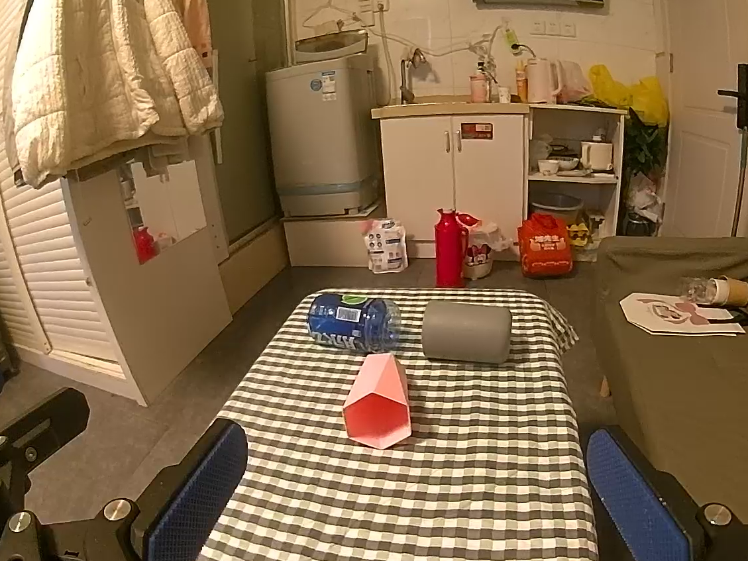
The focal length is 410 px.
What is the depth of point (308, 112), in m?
1.76
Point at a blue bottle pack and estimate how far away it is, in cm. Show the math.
Pixel: (355, 322)
Endpoints: (308, 316), (399, 329)
Apparent size = √((399 − 308)² + (329 − 316)²) = 92 px
Physical size ≈ 12.1 cm
Depth = focal length × physical size / apparent size = 410 × 12.1 / 92 = 53.9 cm
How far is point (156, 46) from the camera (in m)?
0.84
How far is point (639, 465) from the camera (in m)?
0.08
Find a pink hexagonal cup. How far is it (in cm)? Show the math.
Pixel: (377, 421)
Endpoints: (344, 405), (407, 398)
Apparent size = √((407 − 344)² + (405 − 398)²) = 63 px
Physical size ≈ 5.9 cm
Depth = focal length × physical size / apparent size = 410 × 5.9 / 63 = 38.4 cm
